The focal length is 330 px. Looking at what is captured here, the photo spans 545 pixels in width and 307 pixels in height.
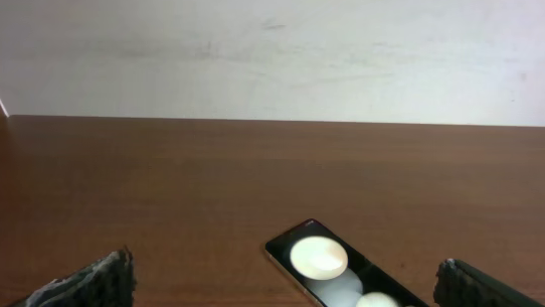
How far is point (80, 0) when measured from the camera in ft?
1.819

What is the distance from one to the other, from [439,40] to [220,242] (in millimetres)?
483

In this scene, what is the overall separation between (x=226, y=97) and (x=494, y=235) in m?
0.468

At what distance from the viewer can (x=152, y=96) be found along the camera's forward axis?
622 millimetres

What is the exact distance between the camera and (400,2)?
1.697 feet

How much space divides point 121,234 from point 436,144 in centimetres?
49.0

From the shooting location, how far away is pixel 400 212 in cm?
38.5

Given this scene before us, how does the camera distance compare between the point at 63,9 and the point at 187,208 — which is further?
the point at 63,9

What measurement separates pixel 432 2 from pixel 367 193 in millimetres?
339

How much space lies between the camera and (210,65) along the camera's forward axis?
58.8cm

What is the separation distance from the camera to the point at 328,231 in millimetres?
356

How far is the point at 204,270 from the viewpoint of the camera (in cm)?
31.5

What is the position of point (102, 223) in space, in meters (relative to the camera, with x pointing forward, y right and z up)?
(0.376, -0.191, -0.079)

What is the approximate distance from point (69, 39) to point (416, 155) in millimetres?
618

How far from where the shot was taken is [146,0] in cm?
54.6

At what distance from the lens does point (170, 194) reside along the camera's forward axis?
423 millimetres

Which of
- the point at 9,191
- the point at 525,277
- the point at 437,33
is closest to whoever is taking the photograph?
the point at 525,277

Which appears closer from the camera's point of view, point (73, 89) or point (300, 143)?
point (300, 143)

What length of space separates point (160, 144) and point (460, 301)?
0.522 metres

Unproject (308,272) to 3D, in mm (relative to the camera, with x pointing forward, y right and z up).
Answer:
(305, 34, -112)

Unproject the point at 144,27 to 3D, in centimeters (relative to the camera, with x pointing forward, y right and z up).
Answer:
(56.7, -21.6, 21.2)

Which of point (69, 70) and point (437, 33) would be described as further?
point (69, 70)

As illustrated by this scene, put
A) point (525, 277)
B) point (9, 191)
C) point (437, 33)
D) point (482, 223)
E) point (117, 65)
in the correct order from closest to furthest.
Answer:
point (525, 277) → point (482, 223) → point (9, 191) → point (437, 33) → point (117, 65)
